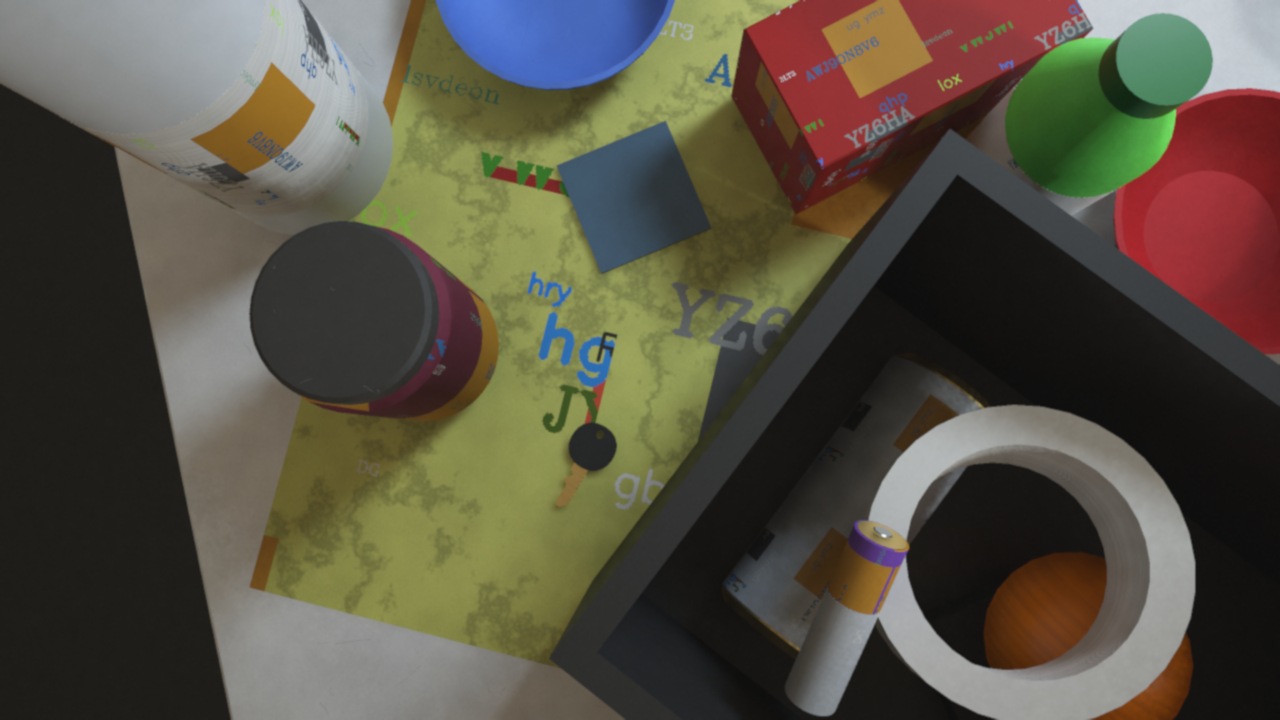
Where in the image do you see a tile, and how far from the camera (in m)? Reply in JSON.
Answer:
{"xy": [633, 197], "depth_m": 0.475}

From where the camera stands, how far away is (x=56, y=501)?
1191mm

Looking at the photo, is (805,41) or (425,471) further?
(425,471)

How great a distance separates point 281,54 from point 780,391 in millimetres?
209

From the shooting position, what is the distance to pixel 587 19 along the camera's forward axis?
0.481 meters

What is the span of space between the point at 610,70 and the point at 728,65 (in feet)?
0.213

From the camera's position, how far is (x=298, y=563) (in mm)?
466

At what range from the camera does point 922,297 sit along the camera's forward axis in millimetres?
432

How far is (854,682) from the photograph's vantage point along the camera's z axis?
0.451 m

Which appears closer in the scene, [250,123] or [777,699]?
[250,123]

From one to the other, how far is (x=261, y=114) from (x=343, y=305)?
7.5 centimetres

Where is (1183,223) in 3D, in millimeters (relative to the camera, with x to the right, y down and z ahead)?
(255, -64, 465)

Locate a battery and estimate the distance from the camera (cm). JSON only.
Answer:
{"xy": [845, 617], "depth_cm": 31.7}

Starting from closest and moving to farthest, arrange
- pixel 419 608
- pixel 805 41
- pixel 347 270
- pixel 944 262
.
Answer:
pixel 347 270
pixel 944 262
pixel 805 41
pixel 419 608

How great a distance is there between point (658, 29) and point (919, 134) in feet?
0.415

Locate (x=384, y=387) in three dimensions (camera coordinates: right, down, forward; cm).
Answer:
(-8.8, 0.9, 34.2)

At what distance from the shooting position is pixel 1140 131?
0.334 metres

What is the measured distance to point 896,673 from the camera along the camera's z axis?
17.76 inches

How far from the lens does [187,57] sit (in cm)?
29.8
